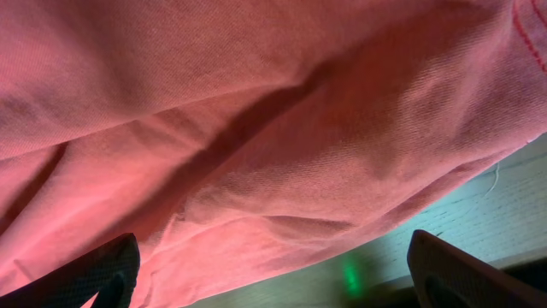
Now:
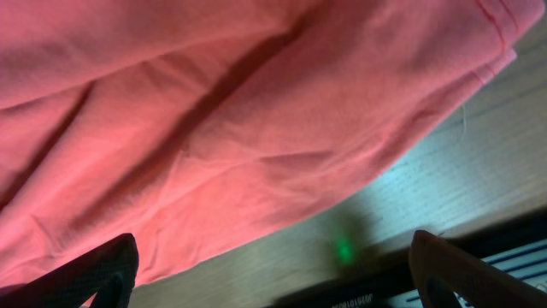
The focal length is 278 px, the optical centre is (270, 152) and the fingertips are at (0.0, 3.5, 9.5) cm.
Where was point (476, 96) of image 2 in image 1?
[516, 153]
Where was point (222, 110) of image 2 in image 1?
[221, 176]
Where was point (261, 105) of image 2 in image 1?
[268, 179]
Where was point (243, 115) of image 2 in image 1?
[246, 187]
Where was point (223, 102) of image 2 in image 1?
[222, 163]
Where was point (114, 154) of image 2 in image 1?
[100, 204]
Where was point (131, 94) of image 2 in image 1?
[114, 151]
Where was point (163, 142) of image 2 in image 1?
[155, 194]
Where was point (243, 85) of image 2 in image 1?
[245, 145]
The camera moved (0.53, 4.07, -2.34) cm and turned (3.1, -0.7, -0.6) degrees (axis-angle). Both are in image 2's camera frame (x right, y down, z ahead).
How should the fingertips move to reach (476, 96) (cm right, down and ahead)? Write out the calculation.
In image 1: (516, 153)
Lens distortion: small
With the camera's turn undone = (516, 153) rotated by (-3.1, 0.7, 0.6) degrees = (523, 171)
Parallax in y = 171 - 96 = 75 px
Pixels from centre = 171 - 152 = 19 px
Depth = (focal length * move down - pixels from centre * move ahead) / parallax = (278 * 4.07 - 19 * (-2.34)) / 75 = (1131.46 - (-44.46)) / 75 = 1175.92 / 75 = 15.7 cm
Right of the camera: about 11.8 cm
Down from the camera: about -3.2 cm
Offset = (right, down, depth) - fingertips = (11.8, -3.2, 15.7) - (0.0, 3.5, 9.5) = (11.8, -6.7, 6.2) cm
Would the fingertips close on that exact spot? no
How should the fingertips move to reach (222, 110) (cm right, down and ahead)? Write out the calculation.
In image 1: (221, 176)
Lens distortion: small
With the camera's turn undone = (221, 176) rotated by (-3.1, 0.7, 0.6) degrees = (224, 191)
Parallax in y = 191 - 110 = 81 px
Pixels from centre = 191 - 152 = 39 px
Depth = (focal length * move down - pixels from centre * move ahead) / parallax = (278 * 4.07 - 39 * (-2.34)) / 81 = (1131.46 - (-91.26)) / 81 = 1222.72 / 81 = 15.1 cm
Right of the camera = (x - centre x) * depth / focal length = (222 - 270) * 15.1 / 278 = -2.6 cm
Down from the camera = (y - centre y) * depth / focal length = (110 - 152) * 15.1 / 278 = -2.3 cm
Offset = (right, down, depth) - fingertips = (-2.6, -2.3, 15.1) - (0.0, 3.5, 9.5) = (-2.6, -5.8, 5.6) cm
Would the fingertips close on that exact spot? no
